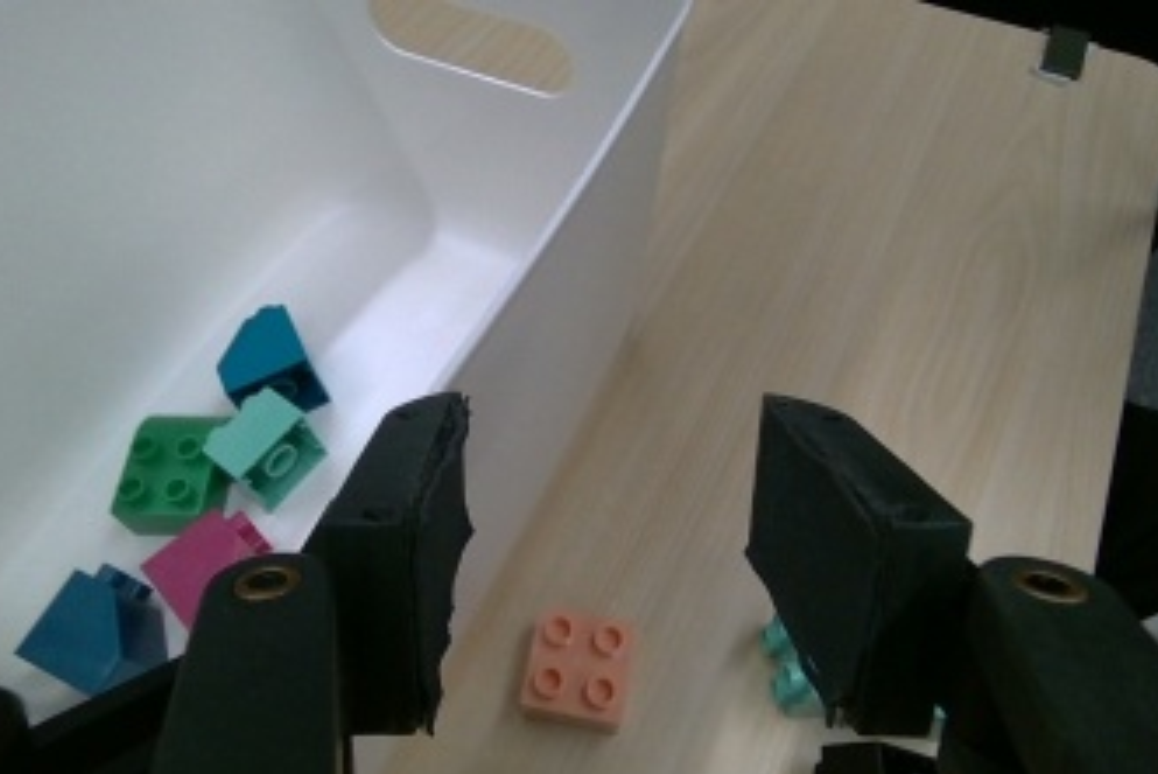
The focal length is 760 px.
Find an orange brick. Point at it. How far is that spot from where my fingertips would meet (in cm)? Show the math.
Where the fingertips would meet: pixel (613, 470), depth ≈ 11.4 cm
Orange brick: pixel (579, 670), depth ≈ 23.6 cm
Ahead = object depth - fingertip depth = 23.6 - 11.4 = 12.2 cm
Right of the fingertips ≈ 0.0 cm
Down from the fingertips ≈ 7.0 cm
Total distance = √(ahead² + right² + down²) = √(12.2² + 0.0² + 7.0²) = 14.1 cm
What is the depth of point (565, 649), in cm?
23.9
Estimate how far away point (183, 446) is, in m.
0.27
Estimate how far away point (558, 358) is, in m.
0.21
